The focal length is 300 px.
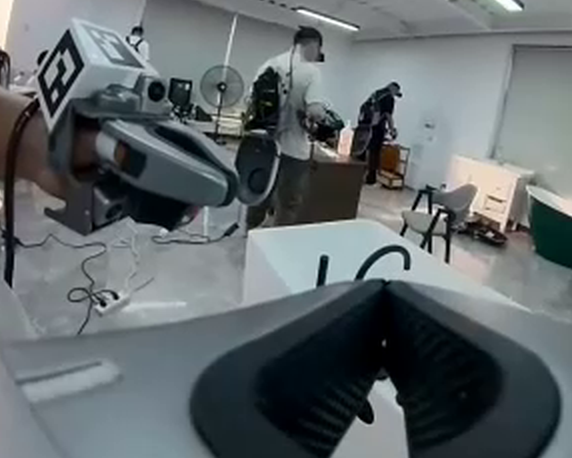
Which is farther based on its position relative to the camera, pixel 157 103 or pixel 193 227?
pixel 193 227

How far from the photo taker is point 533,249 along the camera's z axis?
9.240 feet

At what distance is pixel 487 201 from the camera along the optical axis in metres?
3.241

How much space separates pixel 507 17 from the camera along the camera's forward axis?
102.19 inches

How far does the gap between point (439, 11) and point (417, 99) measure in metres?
1.652

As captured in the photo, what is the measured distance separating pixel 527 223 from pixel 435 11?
3547 mm

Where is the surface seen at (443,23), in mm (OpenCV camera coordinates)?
(2422, -3300, 3614)

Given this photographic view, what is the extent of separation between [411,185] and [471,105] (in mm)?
1838

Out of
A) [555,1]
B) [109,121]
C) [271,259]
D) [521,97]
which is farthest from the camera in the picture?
[521,97]

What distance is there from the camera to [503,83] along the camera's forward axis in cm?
312.1

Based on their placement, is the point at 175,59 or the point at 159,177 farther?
the point at 175,59

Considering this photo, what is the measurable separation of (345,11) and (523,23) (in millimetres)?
3002

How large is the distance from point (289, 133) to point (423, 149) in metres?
3.605

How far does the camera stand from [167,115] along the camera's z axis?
0.890ft

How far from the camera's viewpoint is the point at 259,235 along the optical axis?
149.8 cm

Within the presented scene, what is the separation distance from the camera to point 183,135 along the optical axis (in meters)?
0.253

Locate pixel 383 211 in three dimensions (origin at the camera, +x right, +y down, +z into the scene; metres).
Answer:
(1.200, -0.193, 3.697)

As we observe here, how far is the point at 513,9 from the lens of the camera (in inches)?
71.39

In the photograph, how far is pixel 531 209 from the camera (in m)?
2.616

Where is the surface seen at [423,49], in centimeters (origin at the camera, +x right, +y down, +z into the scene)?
(232.0, -315.1, 426.5)

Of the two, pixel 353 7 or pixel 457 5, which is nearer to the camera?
pixel 457 5

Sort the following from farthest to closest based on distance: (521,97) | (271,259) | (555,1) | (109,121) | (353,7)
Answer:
(353,7), (521,97), (555,1), (271,259), (109,121)

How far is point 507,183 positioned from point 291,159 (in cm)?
271.6
